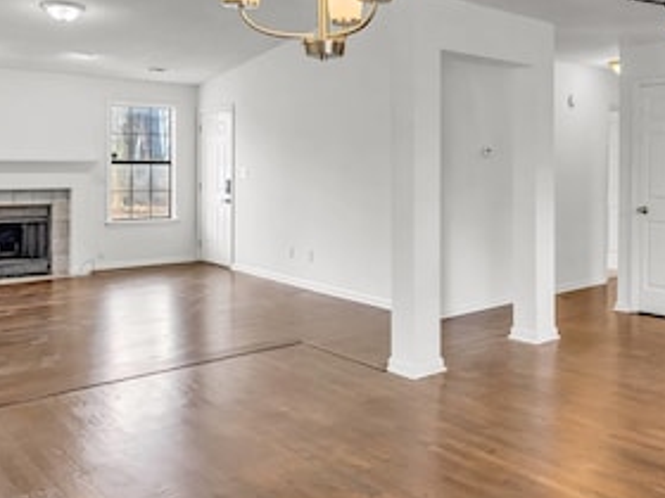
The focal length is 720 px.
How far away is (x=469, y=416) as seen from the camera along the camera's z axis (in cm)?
394

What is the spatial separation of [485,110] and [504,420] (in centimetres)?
332

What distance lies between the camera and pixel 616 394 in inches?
162

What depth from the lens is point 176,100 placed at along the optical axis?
1006 cm

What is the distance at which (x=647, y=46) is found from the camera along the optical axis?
5898mm

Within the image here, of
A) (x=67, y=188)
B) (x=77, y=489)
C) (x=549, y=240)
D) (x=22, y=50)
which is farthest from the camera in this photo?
(x=67, y=188)

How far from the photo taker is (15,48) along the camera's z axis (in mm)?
7845

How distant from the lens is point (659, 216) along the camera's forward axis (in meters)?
5.97

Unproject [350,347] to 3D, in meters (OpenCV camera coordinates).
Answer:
(0.17, 0.72, 5.52)

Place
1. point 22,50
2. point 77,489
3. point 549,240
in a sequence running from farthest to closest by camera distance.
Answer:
point 22,50 → point 549,240 → point 77,489

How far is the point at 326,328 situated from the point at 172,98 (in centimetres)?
517

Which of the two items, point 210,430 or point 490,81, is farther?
point 490,81

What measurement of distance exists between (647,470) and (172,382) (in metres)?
2.97

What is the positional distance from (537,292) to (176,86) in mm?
6475

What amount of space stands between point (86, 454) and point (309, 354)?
192 centimetres

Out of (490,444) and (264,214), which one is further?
(264,214)

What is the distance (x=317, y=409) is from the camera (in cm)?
423

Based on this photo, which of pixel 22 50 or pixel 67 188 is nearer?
pixel 22 50

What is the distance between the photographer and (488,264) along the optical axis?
6.58m

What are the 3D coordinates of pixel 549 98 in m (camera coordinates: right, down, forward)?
(1.68, -1.16, 5.25)

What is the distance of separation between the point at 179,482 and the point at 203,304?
406 cm

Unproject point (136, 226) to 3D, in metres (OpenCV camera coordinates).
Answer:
(-2.45, -0.34, 9.98)

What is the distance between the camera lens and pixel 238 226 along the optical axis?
9327mm
